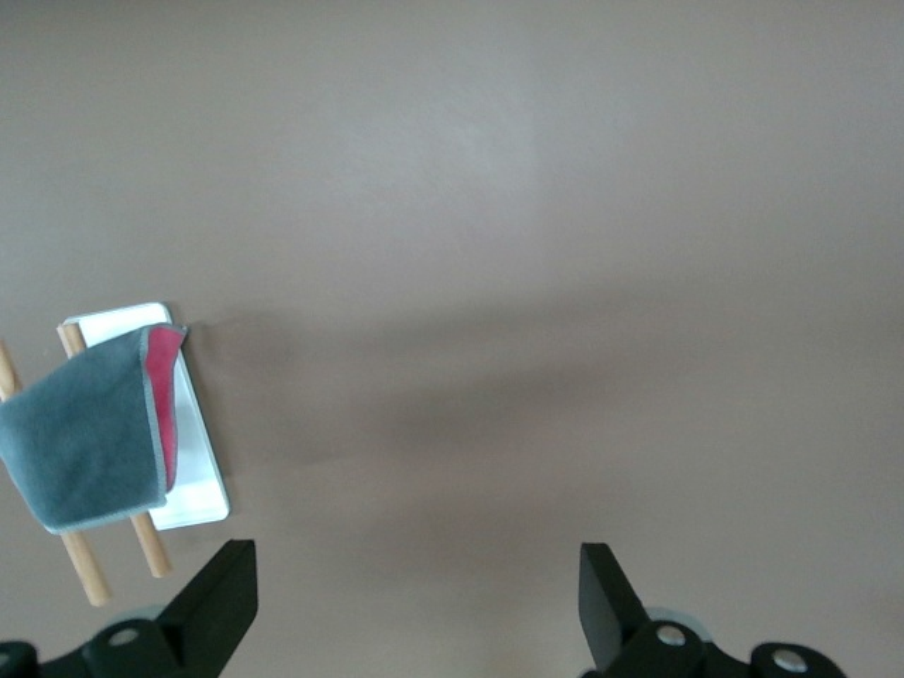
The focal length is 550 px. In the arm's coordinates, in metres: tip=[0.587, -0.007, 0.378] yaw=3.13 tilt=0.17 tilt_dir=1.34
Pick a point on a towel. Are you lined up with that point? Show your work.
Towel: pixel (89, 434)
Going straight down, the gripper lands at: (459, 311)
Gap right in the picture ≈ -0.297 m
Gap up in the picture ≈ -0.071 m
Picture right, in the arm's axes = (cos(yaw), sin(yaw)) = (cos(3.13), sin(3.13)) = (-1.000, 0.012)
Picture up, in the arm's axes = (-sin(yaw), cos(yaw)) = (-0.012, -1.000)
Move = gap right · picture right + gap up · picture up = -0.297 · (-1.000, 0.012) + (-0.071) · (-0.012, -1.000) = (0.298, 0.067) m
Goal = tip + move = (0.587, -0.007) + (0.298, 0.067) = (0.885, 0.060) m
Distance to move = √(0.298² + 0.067²) = 0.305 m
Lined up (within 0.02 m)? 0.305 ≥ 0.02, so no
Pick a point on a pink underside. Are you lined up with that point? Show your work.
Pink underside: pixel (164, 342)
Going straight down, the gripper lands at: (459, 311)
Gap right in the picture ≈ -0.263 m
Gap up in the picture ≈ -0.012 m
Picture right, in the arm's axes = (cos(yaw), sin(yaw)) = (cos(3.13), sin(3.13)) = (-1.000, 0.012)
Picture up, in the arm's axes = (-sin(yaw), cos(yaw)) = (-0.012, -1.000)
Move = gap right · picture right + gap up · picture up = -0.263 · (-1.000, 0.012) + (-0.012) · (-0.012, -1.000) = (0.263, 0.009) m
Goal = tip + move = (0.587, -0.007) + (0.263, 0.009) = (0.850, 0.002) m
Distance to move = √(0.263² + 0.009²) = 0.263 m
Lined up (within 0.02 m)? 0.263 ≥ 0.02, so no
